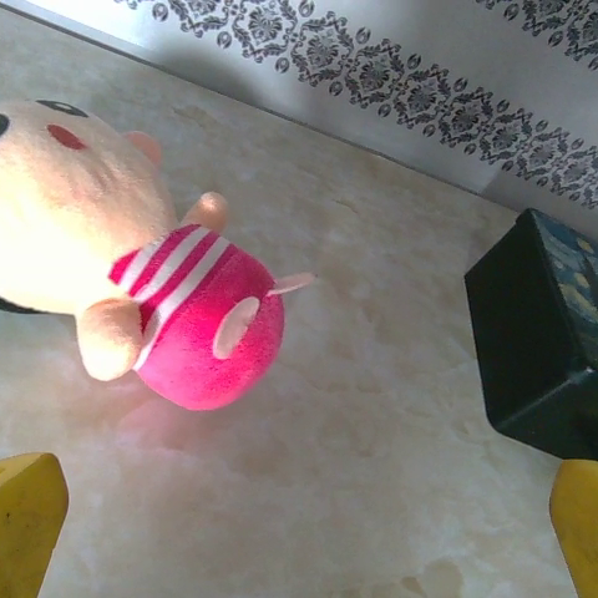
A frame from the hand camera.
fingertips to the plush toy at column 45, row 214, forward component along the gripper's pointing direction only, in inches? 4.5
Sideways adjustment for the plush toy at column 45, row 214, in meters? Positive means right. -0.103
